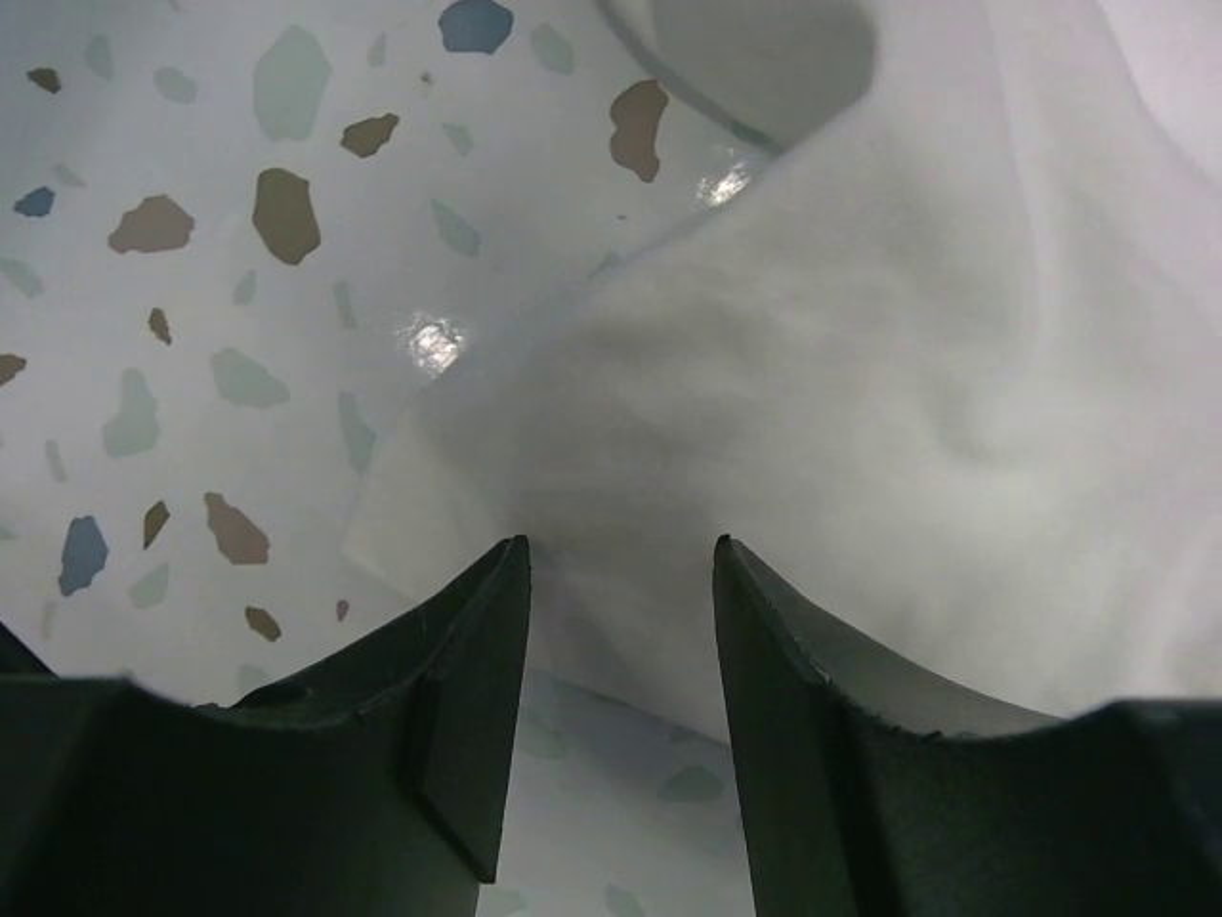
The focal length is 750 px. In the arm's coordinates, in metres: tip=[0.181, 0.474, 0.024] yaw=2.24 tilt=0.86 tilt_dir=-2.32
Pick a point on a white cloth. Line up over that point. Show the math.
White cloth: at (923, 371)
Where the gripper would land: (626, 554)
Offset right in the picture ~ 0.058 m
Offset up in the picture ~ 0.036 m
Picture right, in the arm's axes = (cos(yaw), sin(yaw)) = (cos(2.24), sin(2.24)) = (-0.620, 0.784)
Picture up, in the arm's axes = (-sin(yaw), cos(yaw)) = (-0.784, -0.620)
Move = offset right * picture right + offset up * picture up = 0.058 * (-0.620, 0.784) + 0.036 * (-0.784, -0.620) = (-0.064, 0.023) m
New position = tip + move = (0.181, 0.474) + (-0.064, 0.023) = (0.117, 0.497) m
Length of the move = sqrt((-0.064)**2 + 0.023**2) = 0.068 m
Lined up already (within 0.02 m)? 0.068 >= 0.02, so no
